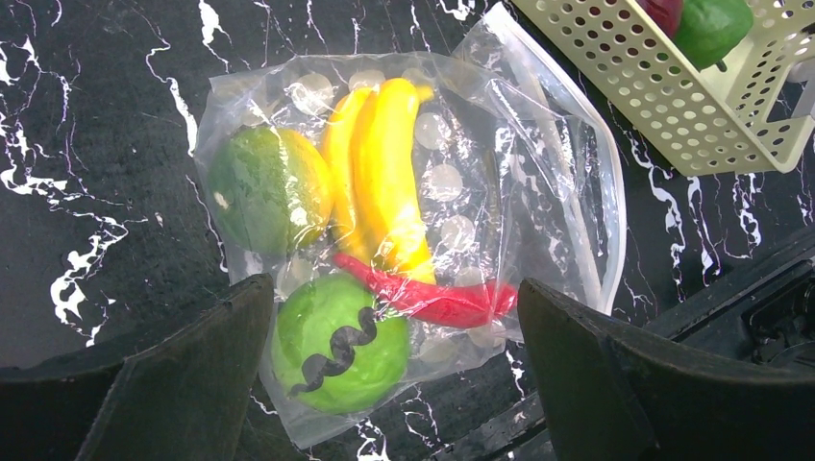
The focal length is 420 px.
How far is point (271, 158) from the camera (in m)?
0.218
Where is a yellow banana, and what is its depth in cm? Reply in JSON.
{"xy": [385, 119], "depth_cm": 24.5}
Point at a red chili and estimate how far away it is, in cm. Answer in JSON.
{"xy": [451, 306], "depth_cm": 24.2}
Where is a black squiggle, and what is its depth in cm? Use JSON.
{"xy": [321, 367], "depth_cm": 21.4}
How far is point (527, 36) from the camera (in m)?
0.247
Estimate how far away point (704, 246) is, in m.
0.415
